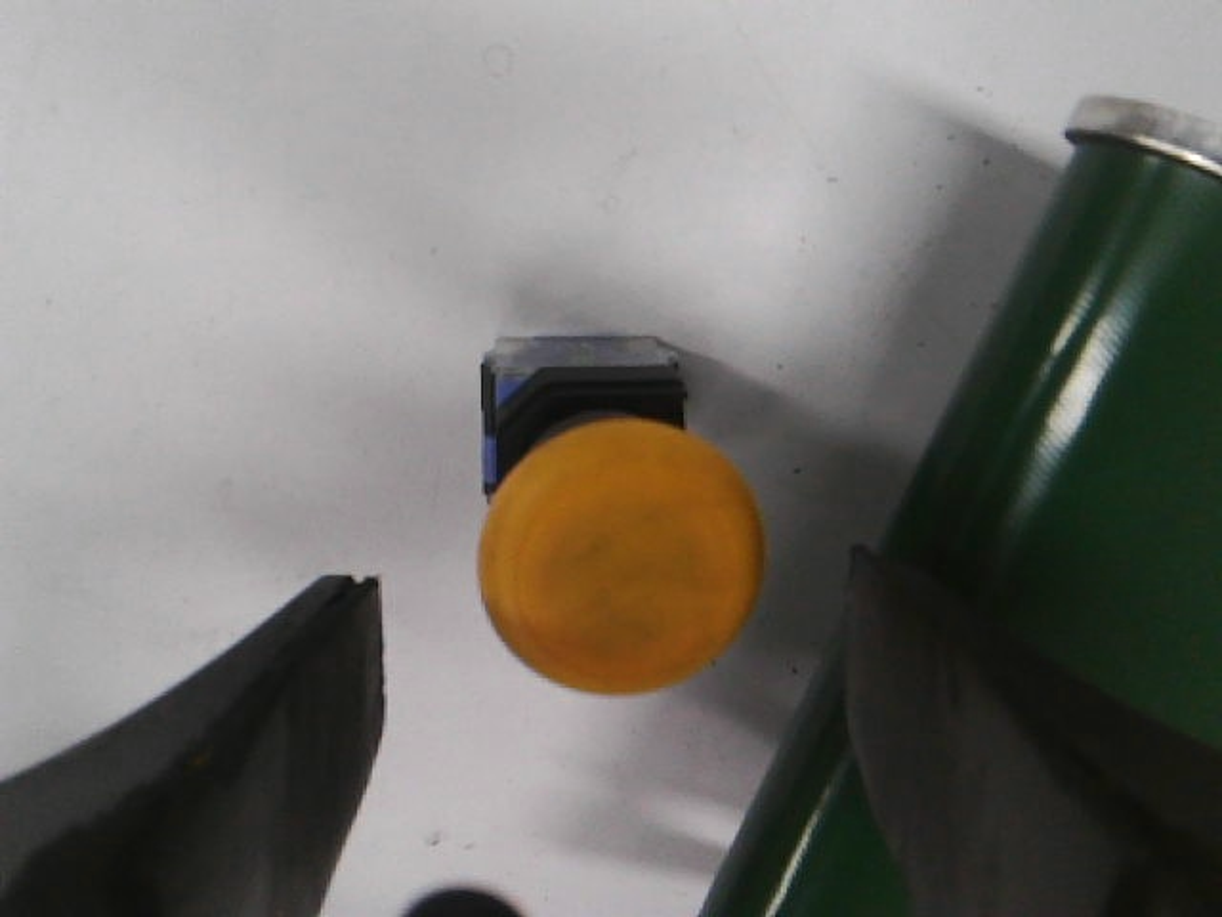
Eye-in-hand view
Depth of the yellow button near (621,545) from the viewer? 123mm.
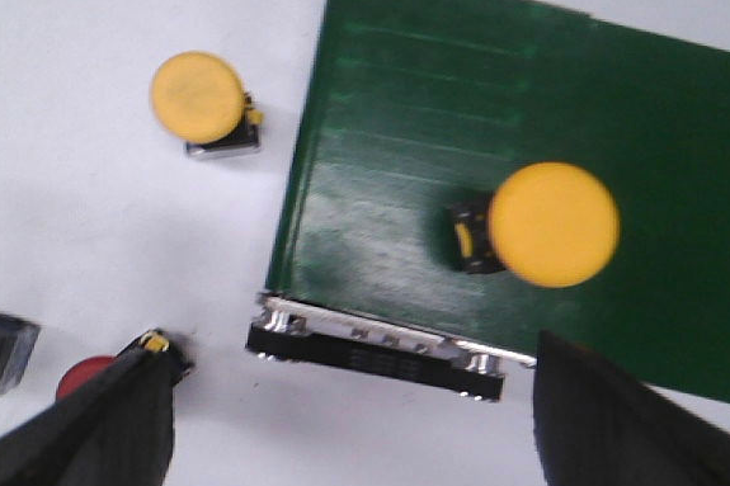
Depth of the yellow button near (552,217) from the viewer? 202mm.
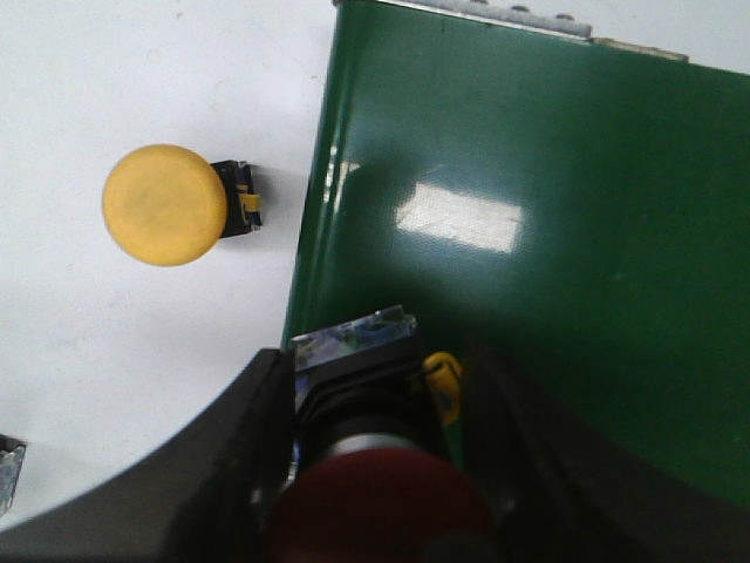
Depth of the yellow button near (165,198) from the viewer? 181mm.
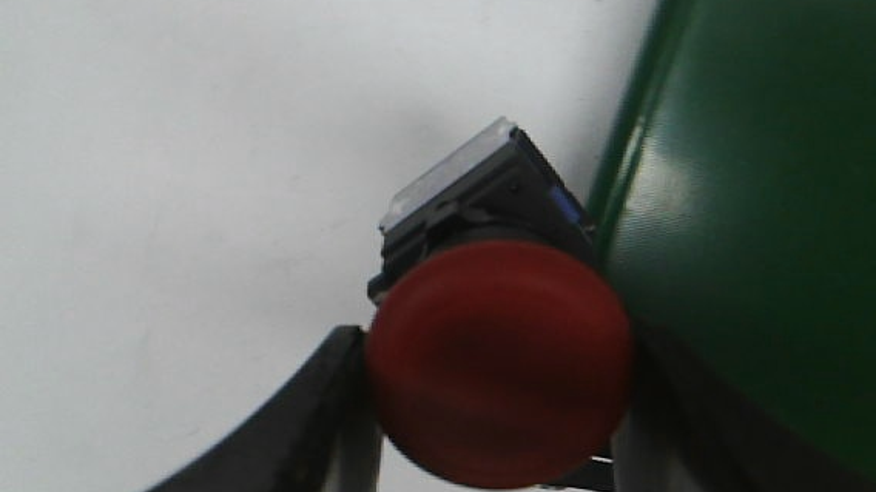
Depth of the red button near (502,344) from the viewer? 106mm.
